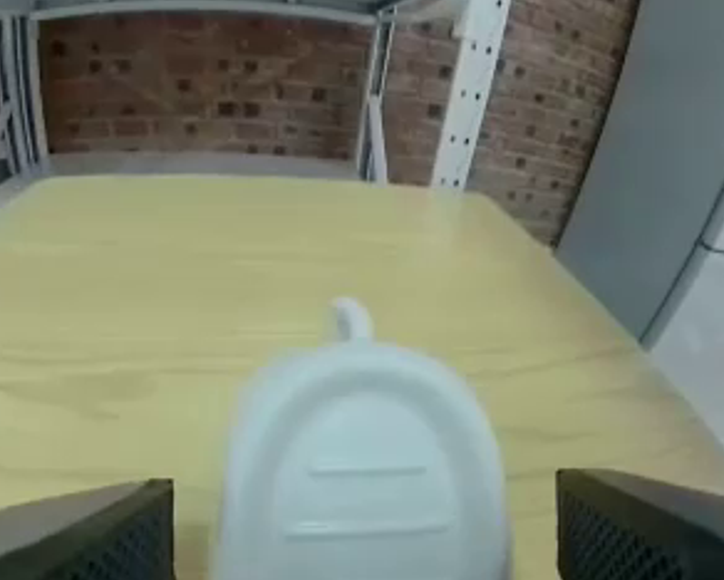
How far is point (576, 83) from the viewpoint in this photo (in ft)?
3.495

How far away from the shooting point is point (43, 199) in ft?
1.115

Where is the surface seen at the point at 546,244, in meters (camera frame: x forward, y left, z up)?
(1.420, -0.747, 0.187)

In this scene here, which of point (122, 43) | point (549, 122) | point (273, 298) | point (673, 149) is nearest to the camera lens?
point (273, 298)

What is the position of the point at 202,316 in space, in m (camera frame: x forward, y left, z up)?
(0.235, 0.106, -0.017)

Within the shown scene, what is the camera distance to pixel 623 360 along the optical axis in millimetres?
250

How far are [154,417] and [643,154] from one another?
1335 millimetres

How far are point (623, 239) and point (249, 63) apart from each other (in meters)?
1.227

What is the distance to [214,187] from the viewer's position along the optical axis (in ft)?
1.347

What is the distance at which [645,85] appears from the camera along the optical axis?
0.907m

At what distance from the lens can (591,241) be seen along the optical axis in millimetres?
1183

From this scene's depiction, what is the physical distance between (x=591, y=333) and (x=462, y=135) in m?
0.315

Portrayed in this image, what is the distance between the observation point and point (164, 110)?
0.900 meters

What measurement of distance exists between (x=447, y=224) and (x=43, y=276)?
0.387 metres

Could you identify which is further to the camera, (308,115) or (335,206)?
(308,115)

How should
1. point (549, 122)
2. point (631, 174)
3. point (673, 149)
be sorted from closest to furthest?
1. point (673, 149)
2. point (631, 174)
3. point (549, 122)

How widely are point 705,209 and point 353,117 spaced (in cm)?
101.3

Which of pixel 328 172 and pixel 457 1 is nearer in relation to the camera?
pixel 457 1

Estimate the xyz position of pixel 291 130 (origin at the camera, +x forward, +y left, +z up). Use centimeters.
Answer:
(100.8, 20.0, 45.6)

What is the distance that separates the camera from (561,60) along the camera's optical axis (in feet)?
3.338

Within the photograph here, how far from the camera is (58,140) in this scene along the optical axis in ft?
2.820

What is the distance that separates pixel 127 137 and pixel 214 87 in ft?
0.942

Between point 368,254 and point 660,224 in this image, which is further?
point 660,224
